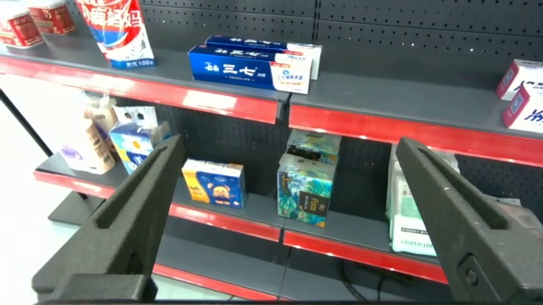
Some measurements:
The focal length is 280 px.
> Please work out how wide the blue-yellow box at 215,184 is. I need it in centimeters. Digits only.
16.2
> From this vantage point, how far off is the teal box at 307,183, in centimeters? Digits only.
65.9
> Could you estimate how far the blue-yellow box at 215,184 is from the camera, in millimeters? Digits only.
743
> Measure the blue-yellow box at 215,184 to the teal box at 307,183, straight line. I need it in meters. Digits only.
0.250
